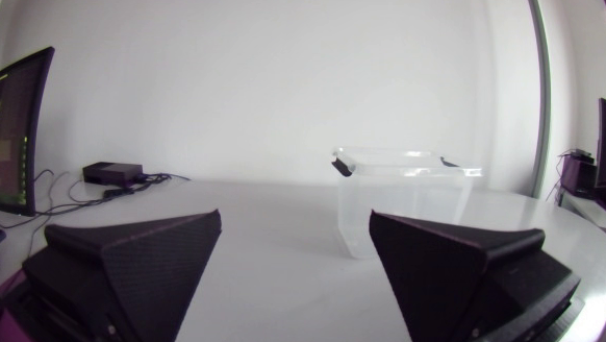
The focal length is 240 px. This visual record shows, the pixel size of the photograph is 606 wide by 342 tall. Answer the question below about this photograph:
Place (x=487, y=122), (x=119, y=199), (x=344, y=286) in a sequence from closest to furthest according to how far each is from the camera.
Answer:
(x=344, y=286), (x=119, y=199), (x=487, y=122)

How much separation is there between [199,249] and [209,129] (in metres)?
0.75

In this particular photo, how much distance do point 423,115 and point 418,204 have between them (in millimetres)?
561

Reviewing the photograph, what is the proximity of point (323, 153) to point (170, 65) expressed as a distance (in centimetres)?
63.7

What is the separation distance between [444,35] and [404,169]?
782 mm

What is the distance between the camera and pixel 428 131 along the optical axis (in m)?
0.81

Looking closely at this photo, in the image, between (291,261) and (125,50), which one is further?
(125,50)

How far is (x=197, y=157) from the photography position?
774 mm

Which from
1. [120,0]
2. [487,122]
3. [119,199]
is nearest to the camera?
[119,199]

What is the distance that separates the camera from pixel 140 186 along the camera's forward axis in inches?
25.86

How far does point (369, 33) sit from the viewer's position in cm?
70.8

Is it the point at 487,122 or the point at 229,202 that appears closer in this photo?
the point at 229,202

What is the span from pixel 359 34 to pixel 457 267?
0.84 meters

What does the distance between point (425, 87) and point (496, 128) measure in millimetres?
483

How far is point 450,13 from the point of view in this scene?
2.275ft

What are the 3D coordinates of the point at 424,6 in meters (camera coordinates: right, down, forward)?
(0.498, -0.645, 0.685)

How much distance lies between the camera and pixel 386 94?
0.77 meters

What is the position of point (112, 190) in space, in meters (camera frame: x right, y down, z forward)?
(-0.590, 0.071, 0.561)

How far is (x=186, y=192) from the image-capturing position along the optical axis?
66.5 centimetres

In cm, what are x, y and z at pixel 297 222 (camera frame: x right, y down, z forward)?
(-1.3, 12.0, 53.8)

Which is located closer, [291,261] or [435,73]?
[291,261]

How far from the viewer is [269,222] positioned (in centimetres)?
53.0

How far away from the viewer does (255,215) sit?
55.9 cm
